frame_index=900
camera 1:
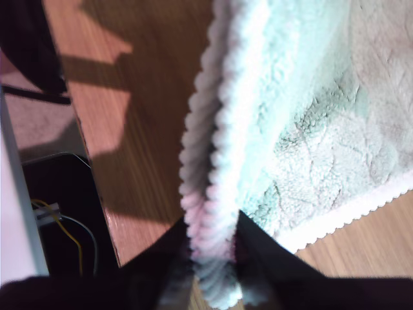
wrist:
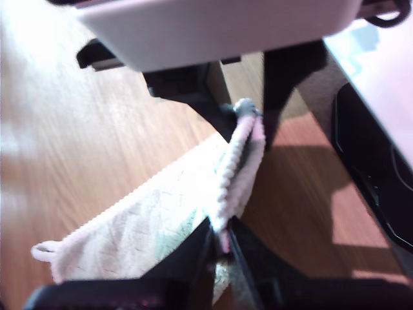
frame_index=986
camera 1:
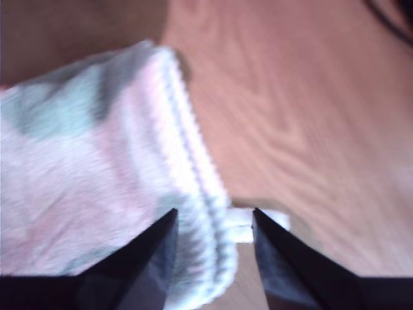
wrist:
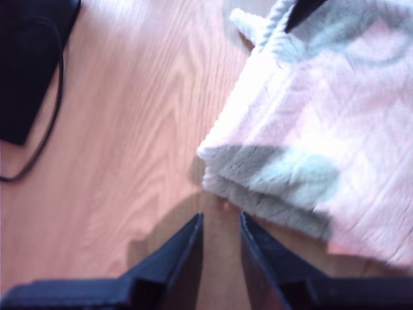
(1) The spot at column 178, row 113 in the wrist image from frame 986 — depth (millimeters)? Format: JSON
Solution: {"value_mm": 247}
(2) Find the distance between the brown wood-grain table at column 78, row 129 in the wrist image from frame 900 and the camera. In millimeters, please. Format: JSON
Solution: {"value_mm": 336}
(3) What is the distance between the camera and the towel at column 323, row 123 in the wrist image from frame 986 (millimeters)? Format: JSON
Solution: {"value_mm": 175}
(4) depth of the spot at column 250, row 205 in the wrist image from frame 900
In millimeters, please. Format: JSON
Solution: {"value_mm": 230}
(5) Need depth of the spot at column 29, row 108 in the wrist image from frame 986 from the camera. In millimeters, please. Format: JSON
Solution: {"value_mm": 313}
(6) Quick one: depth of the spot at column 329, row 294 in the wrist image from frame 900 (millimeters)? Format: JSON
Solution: {"value_mm": 53}
